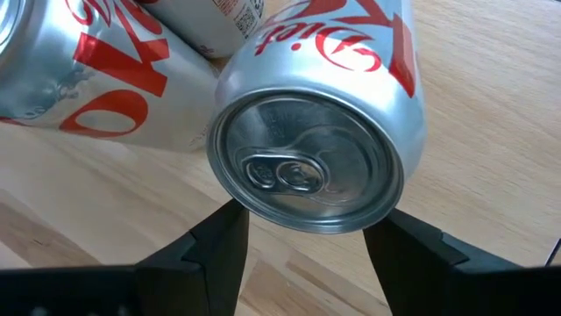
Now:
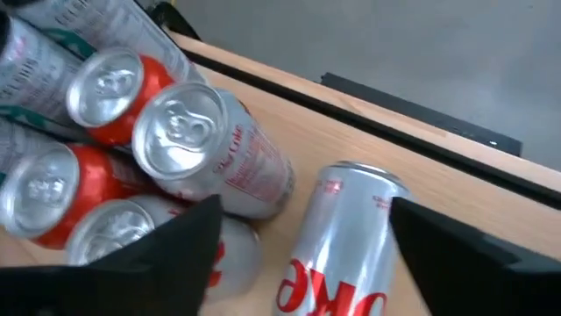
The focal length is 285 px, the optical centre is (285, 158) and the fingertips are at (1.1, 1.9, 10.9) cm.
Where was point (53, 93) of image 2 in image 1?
out of view
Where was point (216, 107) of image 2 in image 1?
out of view
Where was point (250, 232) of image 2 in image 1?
[209, 67]
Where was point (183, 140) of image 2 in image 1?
out of view
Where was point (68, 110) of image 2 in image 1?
out of view
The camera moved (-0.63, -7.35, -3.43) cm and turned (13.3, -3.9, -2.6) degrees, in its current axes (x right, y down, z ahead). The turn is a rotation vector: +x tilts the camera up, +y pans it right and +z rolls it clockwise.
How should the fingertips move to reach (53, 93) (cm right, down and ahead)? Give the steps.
In image 1: out of view, so can't triangulate
Depth ≈ 17.8 cm
Right of the camera ≈ -14.7 cm
Down from the camera ≈ -4.1 cm
Offset = (right, down, depth) - fingertips = (-14.7, -4.1, 17.8) - (1.1, 1.9, 10.9) = (-15.8, -6.0, 6.9) cm
Between the fingers? no
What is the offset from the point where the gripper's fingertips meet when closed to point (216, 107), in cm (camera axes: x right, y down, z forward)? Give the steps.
In image 1: out of view, so can't triangulate
Depth ≈ 14.6 cm
Right of the camera = (x - centre x) * depth / focal length = (216 - 285) * 14.6 / 285 = -3.5 cm
Down from the camera = (y - centre y) * depth / focal length = (107 - 158) * 14.6 / 285 = -2.6 cm
Offset = (right, down, depth) - fingertips = (-3.5, -2.6, 14.6) - (1.1, 1.9, 10.9) = (-4.6, -4.5, 3.7) cm
Between the fingers? no
